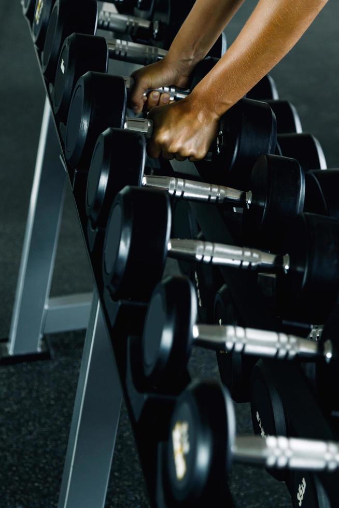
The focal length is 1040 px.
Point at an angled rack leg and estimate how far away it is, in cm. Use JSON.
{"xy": [38, 243], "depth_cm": 196.4}
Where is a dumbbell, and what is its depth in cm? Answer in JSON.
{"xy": [113, 114], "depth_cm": 131.1}
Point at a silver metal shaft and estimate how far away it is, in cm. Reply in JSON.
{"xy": [258, 342], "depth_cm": 106.2}
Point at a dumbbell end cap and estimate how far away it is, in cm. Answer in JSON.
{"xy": [168, 329], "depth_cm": 102.0}
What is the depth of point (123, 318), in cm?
116.3
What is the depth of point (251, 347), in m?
1.060
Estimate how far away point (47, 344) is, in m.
2.111
